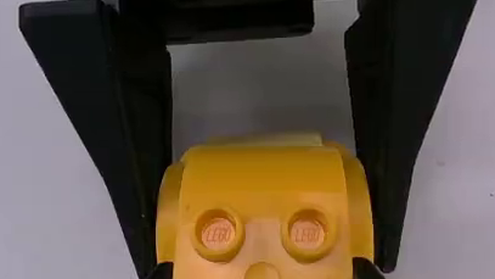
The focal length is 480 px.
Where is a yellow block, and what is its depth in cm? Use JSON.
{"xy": [263, 222], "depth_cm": 8.8}
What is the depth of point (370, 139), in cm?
12.2
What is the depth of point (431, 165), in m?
0.16
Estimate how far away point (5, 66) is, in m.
0.19
